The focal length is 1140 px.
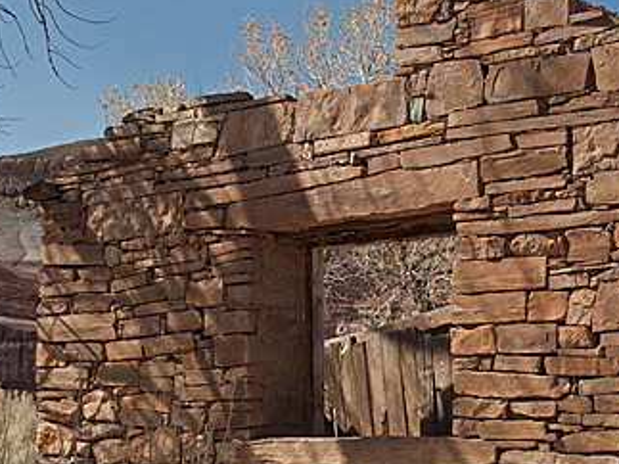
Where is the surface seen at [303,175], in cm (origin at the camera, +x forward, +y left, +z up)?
(581, 3, 28)

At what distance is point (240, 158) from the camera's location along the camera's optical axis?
610 centimetres

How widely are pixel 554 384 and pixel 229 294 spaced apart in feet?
6.03

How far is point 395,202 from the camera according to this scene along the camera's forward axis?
18.0ft

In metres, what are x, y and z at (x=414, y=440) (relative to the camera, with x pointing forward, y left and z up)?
(5.36, -0.50, -0.99)

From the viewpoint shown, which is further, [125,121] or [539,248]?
[125,121]

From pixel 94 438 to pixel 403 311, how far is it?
783 cm

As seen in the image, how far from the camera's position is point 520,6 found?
5311 millimetres

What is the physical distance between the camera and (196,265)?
20.1ft

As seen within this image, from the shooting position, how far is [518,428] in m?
5.05

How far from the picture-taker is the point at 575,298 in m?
4.96

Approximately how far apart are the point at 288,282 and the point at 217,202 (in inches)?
22.8

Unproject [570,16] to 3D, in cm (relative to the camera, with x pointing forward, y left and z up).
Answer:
(518, -118, 97)

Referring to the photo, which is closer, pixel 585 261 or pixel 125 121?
pixel 585 261

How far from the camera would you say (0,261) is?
20537 mm

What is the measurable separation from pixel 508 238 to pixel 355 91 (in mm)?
1133

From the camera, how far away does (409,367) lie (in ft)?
19.9

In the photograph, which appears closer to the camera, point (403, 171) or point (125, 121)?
point (403, 171)

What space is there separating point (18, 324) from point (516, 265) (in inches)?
563

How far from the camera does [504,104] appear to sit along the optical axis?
527cm

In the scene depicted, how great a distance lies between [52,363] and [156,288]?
867 millimetres
